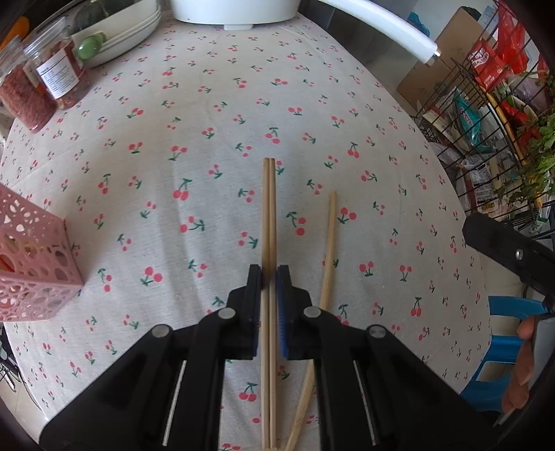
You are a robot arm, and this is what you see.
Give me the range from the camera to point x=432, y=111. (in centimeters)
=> 30.5
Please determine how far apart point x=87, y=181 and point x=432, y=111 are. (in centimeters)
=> 56.4
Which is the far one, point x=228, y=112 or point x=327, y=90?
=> point x=327, y=90
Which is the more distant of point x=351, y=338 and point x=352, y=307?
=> point x=352, y=307
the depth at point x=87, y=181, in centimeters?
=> 13.5
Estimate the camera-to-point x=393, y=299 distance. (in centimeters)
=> 14.3
